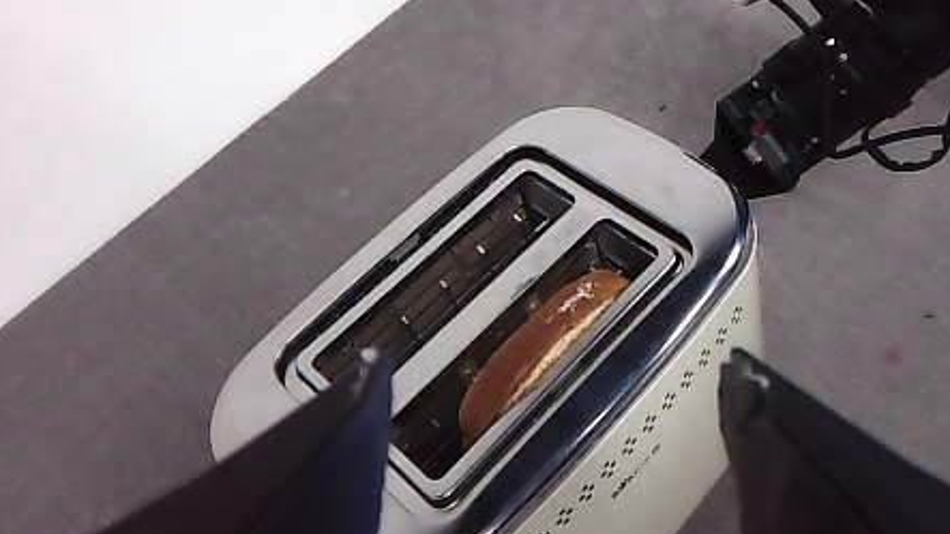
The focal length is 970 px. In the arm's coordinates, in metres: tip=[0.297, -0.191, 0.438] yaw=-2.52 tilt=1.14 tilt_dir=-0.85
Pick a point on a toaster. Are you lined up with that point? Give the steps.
Toaster: at (565, 532)
Spot straight below the gripper: below the image
Offset right in the image ≈ -0.061 m
Offset up in the image ≈ 0.117 m
Image right, in the arm's axes = (cos(yaw), sin(yaw)) = (cos(-2.52), sin(-2.52)) = (-0.813, -0.582)
Image up, in the arm's axes = (-sin(yaw), cos(yaw)) = (0.582, -0.813)
Move = offset right × image right + offset up × image up = -0.061 × (-0.813, -0.582) + 0.117 × (0.582, -0.813) = (0.118, -0.060) m
Goal = tip + move = (0.297, -0.191) + (0.118, -0.060) = (0.415, -0.251) m
Distance to move = √(0.118² + (-0.060)²) = 0.132 m
Lined up (within 0.02 m)? 0.132 ≥ 0.02, so no
